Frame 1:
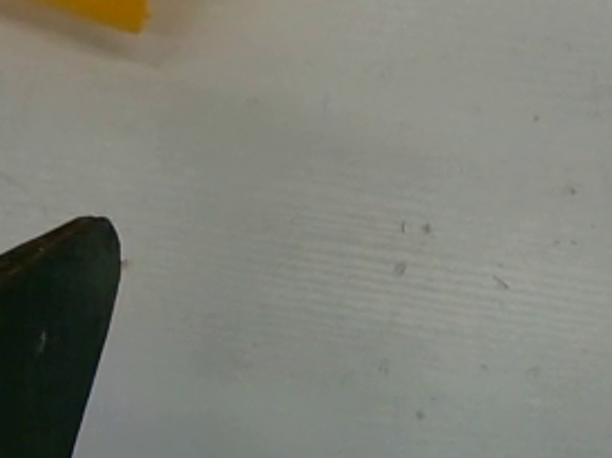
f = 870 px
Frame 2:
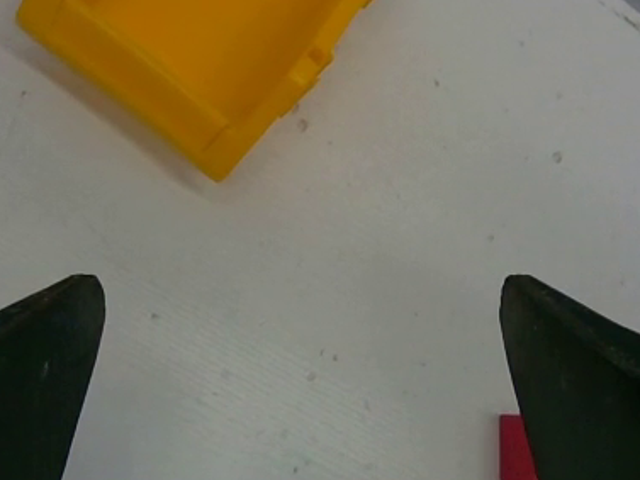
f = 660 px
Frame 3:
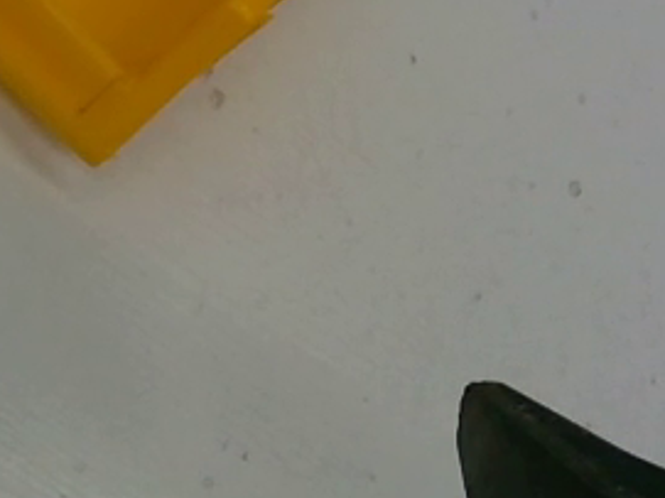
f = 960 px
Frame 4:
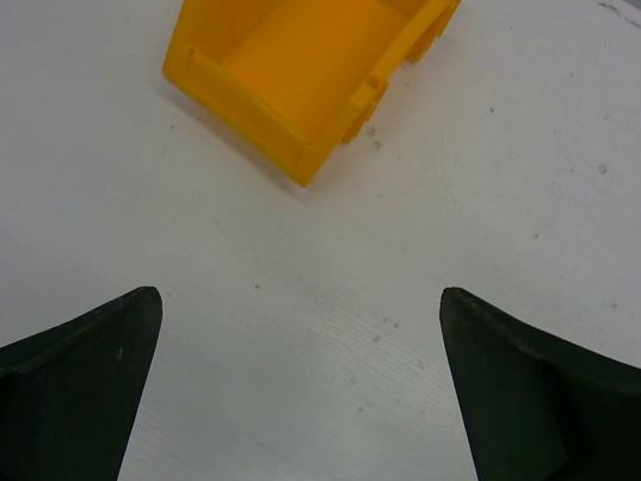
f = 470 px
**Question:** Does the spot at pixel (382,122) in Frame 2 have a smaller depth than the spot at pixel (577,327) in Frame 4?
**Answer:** no

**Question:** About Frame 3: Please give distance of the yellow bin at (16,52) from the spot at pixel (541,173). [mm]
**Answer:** approx. 245 millimeters

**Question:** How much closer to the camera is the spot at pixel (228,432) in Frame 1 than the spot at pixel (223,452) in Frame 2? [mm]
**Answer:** 44 millimeters

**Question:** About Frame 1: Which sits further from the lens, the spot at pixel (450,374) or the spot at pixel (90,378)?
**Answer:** the spot at pixel (450,374)

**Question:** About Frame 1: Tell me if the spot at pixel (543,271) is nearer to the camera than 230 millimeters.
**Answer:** no

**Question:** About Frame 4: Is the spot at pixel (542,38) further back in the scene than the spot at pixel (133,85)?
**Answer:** yes

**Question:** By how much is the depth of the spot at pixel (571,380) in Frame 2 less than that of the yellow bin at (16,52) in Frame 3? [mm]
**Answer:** 168 millimeters

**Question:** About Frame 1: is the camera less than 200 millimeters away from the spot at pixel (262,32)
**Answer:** no

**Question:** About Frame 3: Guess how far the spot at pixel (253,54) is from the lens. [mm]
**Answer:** approx. 362 millimeters

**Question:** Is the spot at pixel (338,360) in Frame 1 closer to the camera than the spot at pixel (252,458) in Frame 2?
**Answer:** yes

